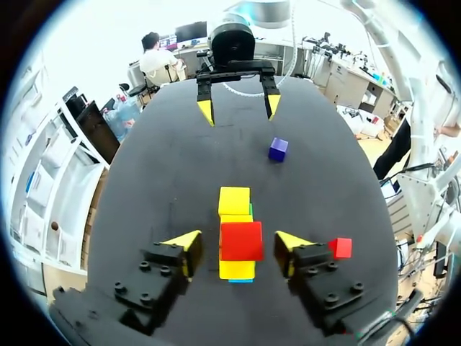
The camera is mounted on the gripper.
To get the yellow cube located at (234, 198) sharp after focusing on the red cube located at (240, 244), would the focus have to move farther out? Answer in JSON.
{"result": "yes"}
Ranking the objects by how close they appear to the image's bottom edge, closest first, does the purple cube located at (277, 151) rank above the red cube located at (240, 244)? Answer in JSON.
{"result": "no"}
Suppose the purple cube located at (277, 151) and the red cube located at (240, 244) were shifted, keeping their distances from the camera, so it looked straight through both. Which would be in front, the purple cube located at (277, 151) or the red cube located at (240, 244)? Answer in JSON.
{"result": "the red cube"}
